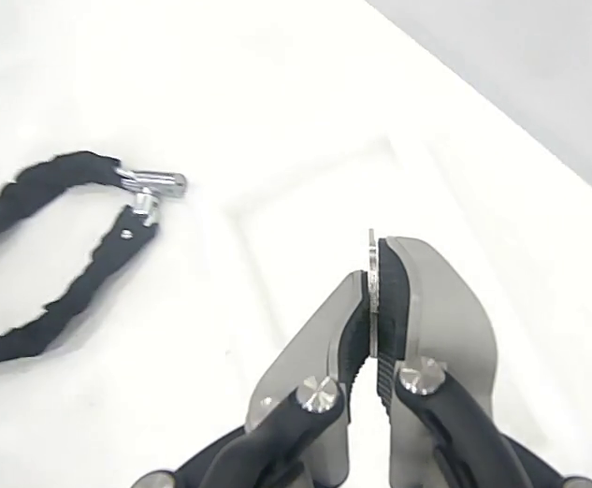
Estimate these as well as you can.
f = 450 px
<question>Which is closer to the camera if you compare the cylinder at 154,183 and point 588,431?
[A] the cylinder at 154,183 [B] point 588,431</question>
<answer>B</answer>
<question>Which would the camera see as farther away: point 316,92 or point 368,331?
[A] point 316,92 [B] point 368,331</question>
<answer>A</answer>
<question>Point 25,314 — depth?
[A] 70.7 centimeters [B] 38.1 centimeters</question>
<answer>B</answer>
<question>point 570,90 further from lens than point 16,318
[A] Yes [B] No</question>
<answer>A</answer>
